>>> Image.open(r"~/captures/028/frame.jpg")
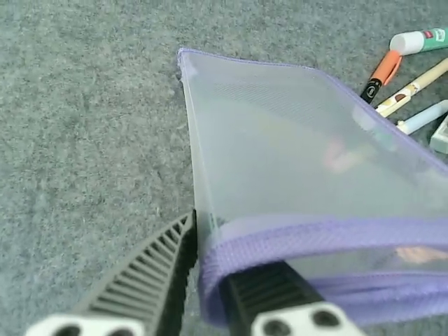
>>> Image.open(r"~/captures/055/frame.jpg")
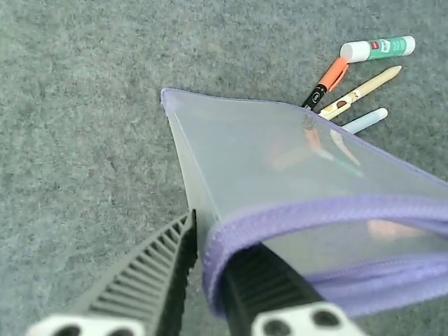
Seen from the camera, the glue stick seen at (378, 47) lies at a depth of 32.1 centimeters.
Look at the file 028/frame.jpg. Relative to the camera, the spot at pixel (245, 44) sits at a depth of 28.4 centimeters.
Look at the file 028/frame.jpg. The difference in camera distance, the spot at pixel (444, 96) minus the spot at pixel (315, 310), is 23.1 centimeters.
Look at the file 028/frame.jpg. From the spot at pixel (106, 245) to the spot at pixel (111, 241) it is 0.4 centimeters.
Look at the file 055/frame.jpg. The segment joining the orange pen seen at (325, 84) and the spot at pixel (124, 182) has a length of 21.2 centimeters.
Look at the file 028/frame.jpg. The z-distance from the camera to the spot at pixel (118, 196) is 23.4 centimeters.
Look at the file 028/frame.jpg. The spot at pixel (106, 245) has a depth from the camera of 22.4 centimeters.
